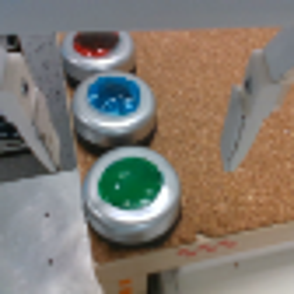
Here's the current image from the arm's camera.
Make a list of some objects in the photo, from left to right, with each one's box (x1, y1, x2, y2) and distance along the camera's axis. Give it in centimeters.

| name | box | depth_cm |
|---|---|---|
| red push button | [74, 32, 119, 56] | 33.3 |
| blue push button | [88, 77, 140, 116] | 29.0 |
| green push button | [98, 158, 164, 210] | 24.4 |

